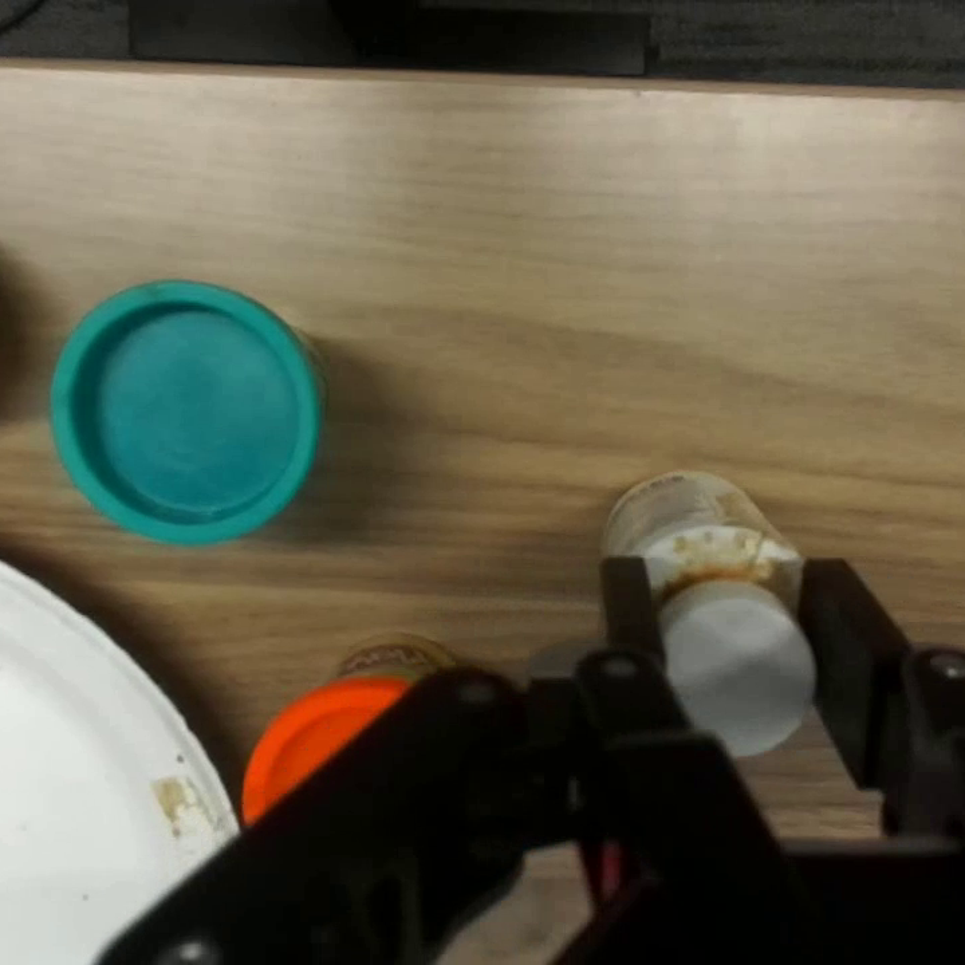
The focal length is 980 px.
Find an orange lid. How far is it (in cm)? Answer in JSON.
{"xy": [320, 721], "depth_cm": 20.1}
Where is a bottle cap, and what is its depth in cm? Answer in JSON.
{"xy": [737, 652], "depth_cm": 15.7}
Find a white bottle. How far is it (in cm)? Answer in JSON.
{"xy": [689, 524], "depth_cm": 17.7}
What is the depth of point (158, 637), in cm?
25.2
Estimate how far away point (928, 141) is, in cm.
23.7
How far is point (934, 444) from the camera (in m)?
0.25
